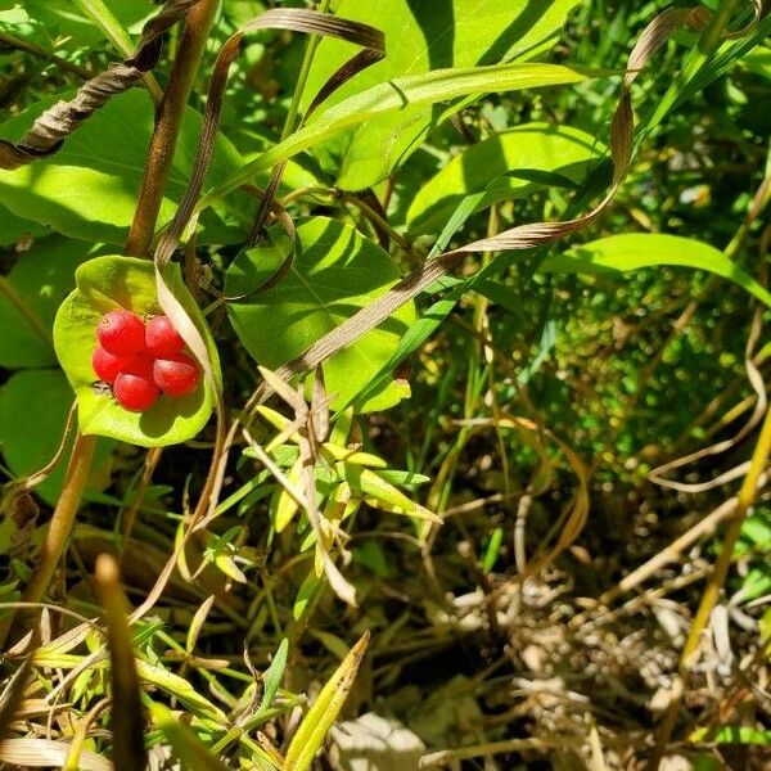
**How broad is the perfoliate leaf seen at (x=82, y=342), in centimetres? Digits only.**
2.7

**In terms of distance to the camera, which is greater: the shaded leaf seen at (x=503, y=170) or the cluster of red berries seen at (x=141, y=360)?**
shaded leaf

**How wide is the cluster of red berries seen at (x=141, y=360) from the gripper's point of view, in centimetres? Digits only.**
2.0

